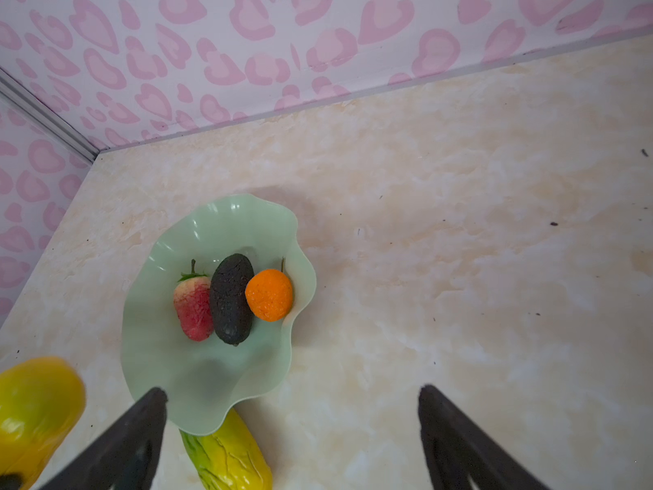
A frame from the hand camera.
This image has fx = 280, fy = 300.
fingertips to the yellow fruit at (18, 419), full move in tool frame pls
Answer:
left by 12.3 centimetres, down by 3.6 centimetres, forward by 1.8 centimetres
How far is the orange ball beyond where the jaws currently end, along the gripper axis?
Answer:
approximately 16.2 centimetres
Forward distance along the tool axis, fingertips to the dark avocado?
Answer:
approximately 15.9 centimetres
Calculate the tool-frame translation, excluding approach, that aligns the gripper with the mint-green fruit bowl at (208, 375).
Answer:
left by 8.2 centimetres, down by 15.8 centimetres
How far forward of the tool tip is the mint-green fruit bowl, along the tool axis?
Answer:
approximately 14.0 centimetres
